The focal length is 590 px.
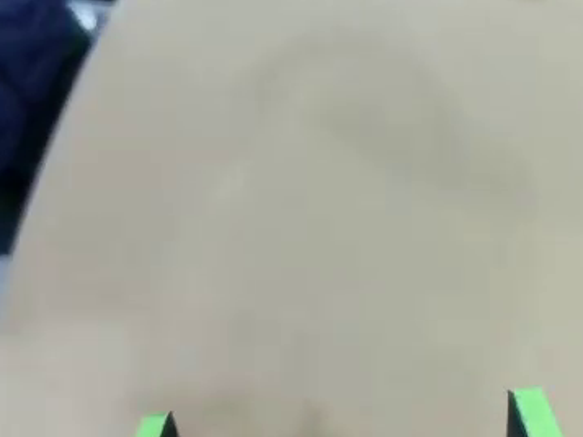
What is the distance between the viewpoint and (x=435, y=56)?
526 millimetres

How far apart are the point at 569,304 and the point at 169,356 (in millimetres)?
329

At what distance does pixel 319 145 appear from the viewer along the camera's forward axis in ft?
1.621

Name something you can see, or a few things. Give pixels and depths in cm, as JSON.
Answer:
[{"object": "worktop", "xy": [366, 193], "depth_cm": 48.3}]

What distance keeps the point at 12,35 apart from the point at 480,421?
0.576 m

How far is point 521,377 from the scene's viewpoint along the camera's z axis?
43.8cm

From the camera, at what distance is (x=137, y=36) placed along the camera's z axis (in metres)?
0.523

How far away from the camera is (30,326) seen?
0.442 m

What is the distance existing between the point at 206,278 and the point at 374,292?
0.132 meters

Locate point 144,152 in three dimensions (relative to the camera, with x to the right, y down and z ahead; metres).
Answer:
(-0.124, -0.056, 0.489)

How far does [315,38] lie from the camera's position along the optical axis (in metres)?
0.527

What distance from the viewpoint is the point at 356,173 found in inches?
19.20

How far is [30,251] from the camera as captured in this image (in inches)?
18.14

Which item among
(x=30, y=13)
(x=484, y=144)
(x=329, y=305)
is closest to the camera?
(x=329, y=305)

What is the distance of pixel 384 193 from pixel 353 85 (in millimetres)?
104

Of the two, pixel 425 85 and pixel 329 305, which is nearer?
pixel 329 305

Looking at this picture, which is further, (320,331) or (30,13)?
(30,13)

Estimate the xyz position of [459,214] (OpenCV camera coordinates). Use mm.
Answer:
(139, -4, 479)
